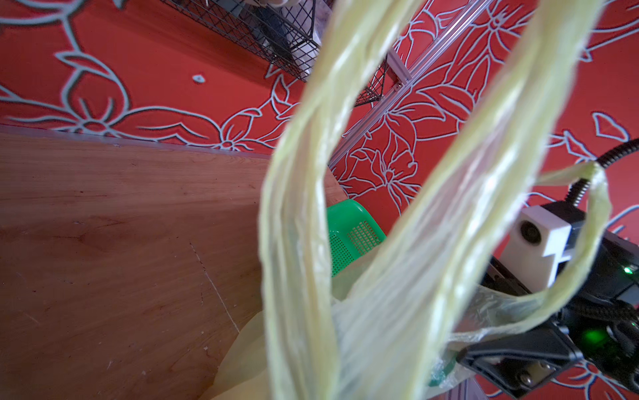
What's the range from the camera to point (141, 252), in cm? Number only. 30.1
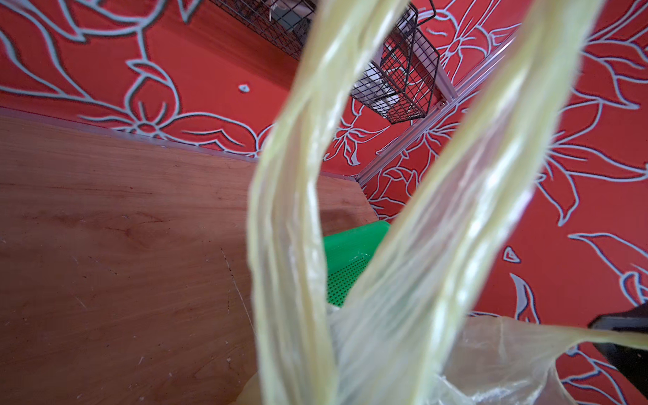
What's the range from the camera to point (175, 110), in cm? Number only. 38.8
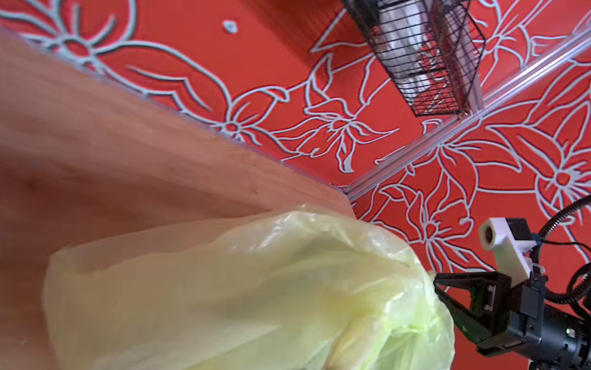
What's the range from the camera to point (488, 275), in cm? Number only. 33.3
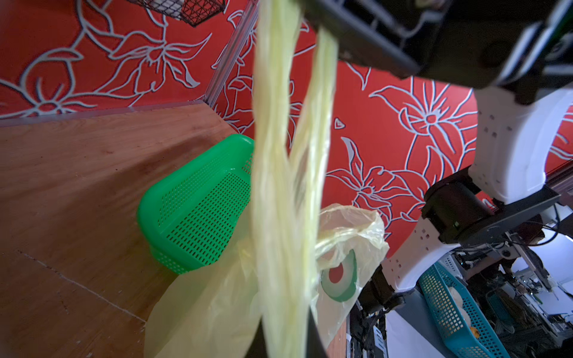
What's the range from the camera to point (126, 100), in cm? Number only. 48.9
